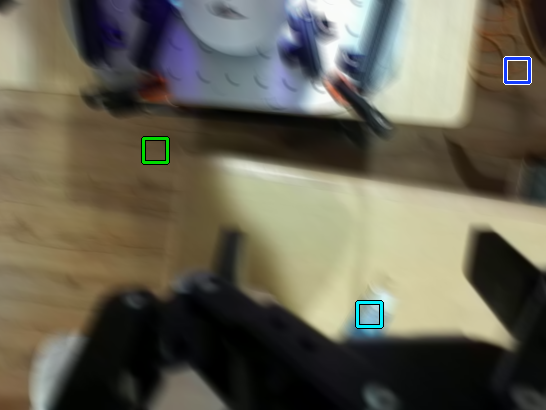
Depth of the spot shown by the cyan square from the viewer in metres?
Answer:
0.66 m
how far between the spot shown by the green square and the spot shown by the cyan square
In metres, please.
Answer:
0.93 m
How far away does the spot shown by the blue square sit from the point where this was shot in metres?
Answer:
1.35 m
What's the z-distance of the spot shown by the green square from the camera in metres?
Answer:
1.35 m
